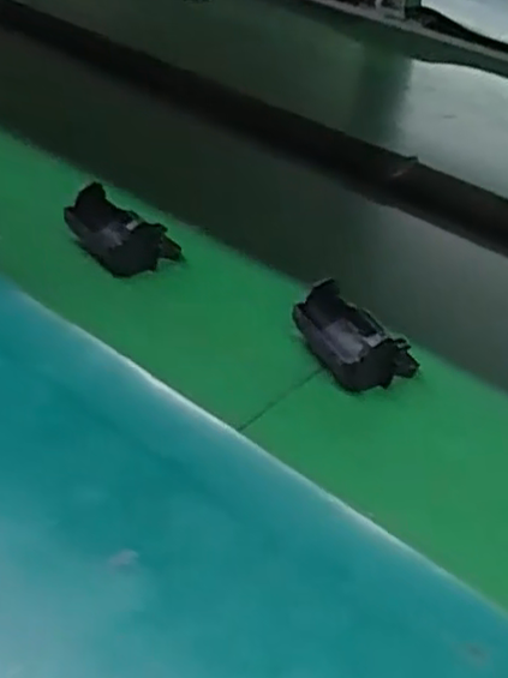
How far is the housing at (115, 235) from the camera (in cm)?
55.7
